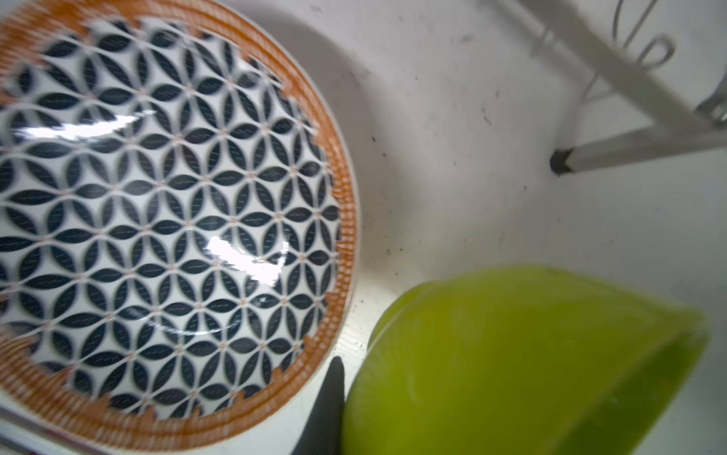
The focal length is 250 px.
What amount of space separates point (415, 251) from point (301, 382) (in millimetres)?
102

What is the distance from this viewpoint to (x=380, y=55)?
0.547 feet

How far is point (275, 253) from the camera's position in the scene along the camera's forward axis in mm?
147

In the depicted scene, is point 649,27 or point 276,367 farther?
point 649,27

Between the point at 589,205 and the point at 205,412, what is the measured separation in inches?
10.71

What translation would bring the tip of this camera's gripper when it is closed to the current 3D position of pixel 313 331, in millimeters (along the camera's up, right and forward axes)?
(0, -24, 34)

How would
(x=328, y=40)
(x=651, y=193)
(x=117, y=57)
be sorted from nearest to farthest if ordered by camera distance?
1. (x=117, y=57)
2. (x=328, y=40)
3. (x=651, y=193)

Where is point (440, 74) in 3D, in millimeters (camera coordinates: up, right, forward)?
(93, 52, 170)

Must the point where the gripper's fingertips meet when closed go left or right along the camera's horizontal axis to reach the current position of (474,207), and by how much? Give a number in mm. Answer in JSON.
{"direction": "right", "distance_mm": 79}

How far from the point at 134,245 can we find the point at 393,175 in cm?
16.2

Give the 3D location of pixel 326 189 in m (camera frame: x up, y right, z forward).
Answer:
(0.016, -0.018, 0.127)

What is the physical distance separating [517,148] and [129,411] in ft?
0.897

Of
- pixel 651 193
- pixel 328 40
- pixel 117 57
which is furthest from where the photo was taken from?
pixel 651 193

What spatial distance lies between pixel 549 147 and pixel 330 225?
0.163 m

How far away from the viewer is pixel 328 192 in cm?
12.7

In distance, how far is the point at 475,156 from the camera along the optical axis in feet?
0.577

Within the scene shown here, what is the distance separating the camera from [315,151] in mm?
125

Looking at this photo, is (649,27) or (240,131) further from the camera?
(649,27)

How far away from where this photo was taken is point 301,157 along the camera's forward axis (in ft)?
0.437

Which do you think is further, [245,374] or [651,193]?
[651,193]

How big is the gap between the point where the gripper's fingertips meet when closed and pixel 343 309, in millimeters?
27

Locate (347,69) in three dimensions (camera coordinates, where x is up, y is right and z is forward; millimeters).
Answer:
(94, -9, 166)

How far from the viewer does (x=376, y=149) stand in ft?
0.561

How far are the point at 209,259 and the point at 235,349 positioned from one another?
0.166ft

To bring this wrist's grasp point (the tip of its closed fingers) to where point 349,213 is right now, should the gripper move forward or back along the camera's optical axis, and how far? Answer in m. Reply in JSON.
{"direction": "forward", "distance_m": 0.022}

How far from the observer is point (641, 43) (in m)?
0.177

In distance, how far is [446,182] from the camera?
0.176m
